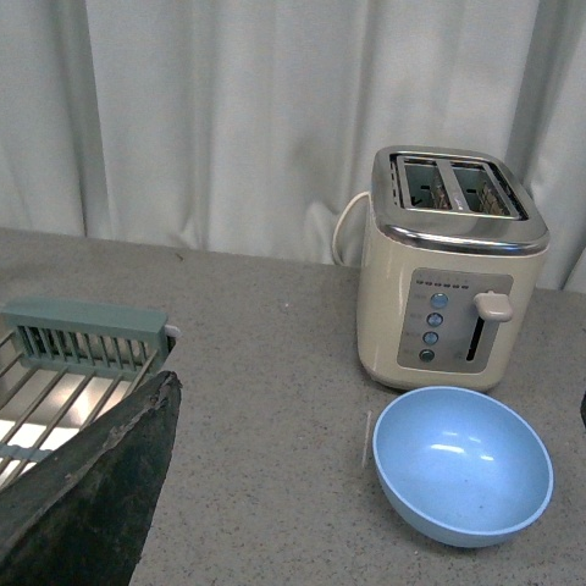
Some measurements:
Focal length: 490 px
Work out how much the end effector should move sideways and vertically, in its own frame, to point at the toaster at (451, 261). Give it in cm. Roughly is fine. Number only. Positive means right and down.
[9, 10]
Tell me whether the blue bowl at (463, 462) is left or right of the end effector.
right
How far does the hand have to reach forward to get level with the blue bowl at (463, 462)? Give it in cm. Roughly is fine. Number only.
21
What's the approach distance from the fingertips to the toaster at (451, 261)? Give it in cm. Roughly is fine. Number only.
28
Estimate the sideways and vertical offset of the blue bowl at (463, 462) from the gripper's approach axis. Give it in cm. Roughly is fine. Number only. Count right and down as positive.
[10, 26]
